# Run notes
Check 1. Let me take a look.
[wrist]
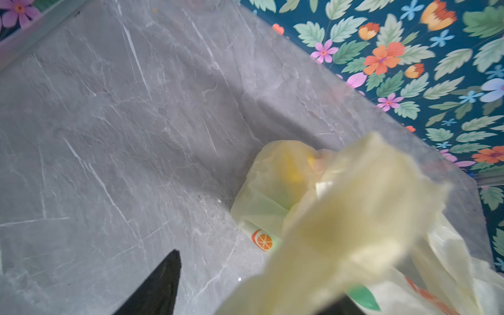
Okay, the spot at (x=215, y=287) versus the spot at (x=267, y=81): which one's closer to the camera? The spot at (x=215, y=287)
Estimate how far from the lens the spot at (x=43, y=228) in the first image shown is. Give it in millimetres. 175 mm
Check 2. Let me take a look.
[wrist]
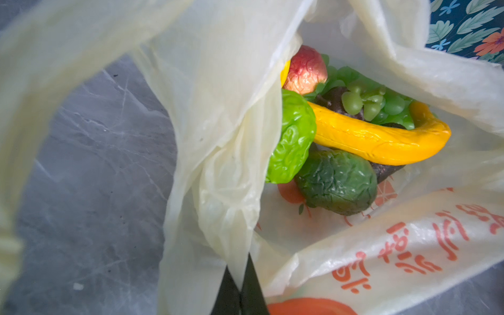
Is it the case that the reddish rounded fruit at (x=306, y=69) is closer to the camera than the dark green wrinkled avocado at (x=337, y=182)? No
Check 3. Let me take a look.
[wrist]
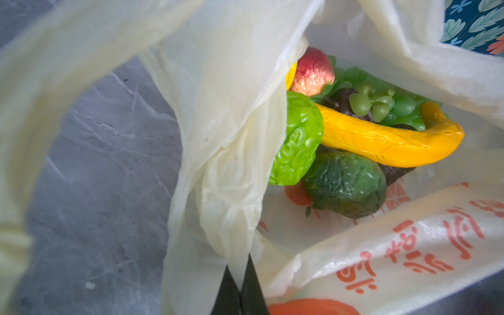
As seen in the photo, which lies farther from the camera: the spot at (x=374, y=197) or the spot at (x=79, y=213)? The spot at (x=374, y=197)
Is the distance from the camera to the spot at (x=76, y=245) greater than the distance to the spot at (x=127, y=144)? No
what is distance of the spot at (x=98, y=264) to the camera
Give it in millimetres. 111 mm
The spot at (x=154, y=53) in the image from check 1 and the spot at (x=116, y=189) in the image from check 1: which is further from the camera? The spot at (x=154, y=53) in the image from check 1
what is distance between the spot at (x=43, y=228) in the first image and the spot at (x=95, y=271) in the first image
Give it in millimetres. 69 mm
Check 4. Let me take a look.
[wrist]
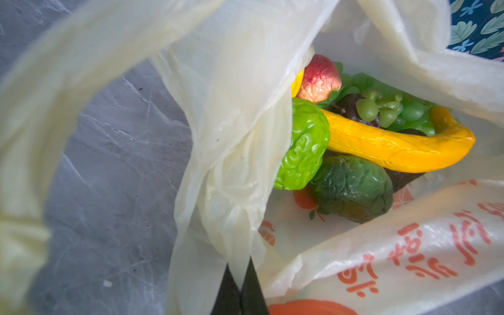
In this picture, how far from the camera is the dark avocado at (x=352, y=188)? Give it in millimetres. 143 mm
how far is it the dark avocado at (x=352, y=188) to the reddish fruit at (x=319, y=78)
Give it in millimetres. 93 mm
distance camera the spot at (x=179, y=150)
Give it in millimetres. 157 mm
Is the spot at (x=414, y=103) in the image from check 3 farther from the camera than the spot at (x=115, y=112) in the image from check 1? No
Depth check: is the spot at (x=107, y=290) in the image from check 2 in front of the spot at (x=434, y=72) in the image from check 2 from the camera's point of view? Yes
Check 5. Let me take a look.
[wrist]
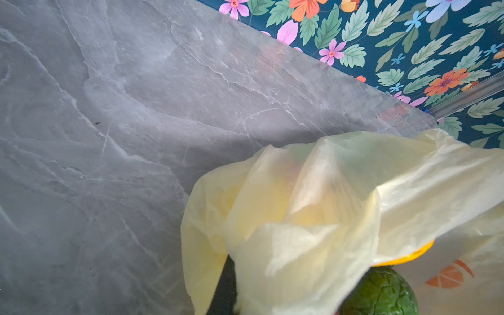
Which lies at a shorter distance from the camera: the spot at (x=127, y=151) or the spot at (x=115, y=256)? The spot at (x=115, y=256)
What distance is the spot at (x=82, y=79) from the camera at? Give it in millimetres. 160 mm
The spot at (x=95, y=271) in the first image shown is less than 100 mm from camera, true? No
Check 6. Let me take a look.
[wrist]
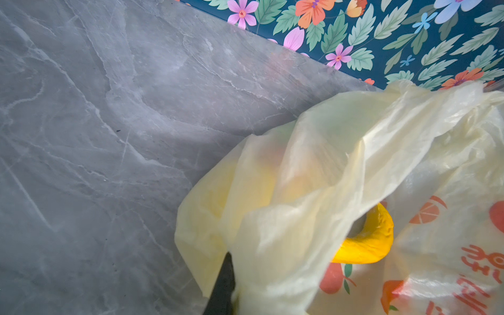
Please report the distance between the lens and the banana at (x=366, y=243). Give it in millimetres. 197 mm
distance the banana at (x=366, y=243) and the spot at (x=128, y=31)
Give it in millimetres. 376 mm
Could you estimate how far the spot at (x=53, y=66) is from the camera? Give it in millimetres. 169 mm
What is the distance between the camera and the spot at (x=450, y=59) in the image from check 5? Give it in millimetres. 477 mm
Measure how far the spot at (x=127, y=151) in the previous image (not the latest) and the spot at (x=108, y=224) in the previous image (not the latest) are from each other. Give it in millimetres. 59 mm
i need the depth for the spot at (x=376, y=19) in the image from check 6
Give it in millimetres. 377 mm
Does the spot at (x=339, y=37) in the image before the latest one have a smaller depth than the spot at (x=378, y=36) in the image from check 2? No
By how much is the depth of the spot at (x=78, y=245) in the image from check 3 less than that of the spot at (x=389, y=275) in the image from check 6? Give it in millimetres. 91 mm
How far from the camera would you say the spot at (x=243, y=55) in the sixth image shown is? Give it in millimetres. 308 mm
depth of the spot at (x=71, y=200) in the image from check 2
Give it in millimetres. 113 mm
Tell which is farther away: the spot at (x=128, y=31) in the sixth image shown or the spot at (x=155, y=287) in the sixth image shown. The spot at (x=128, y=31) in the sixth image shown
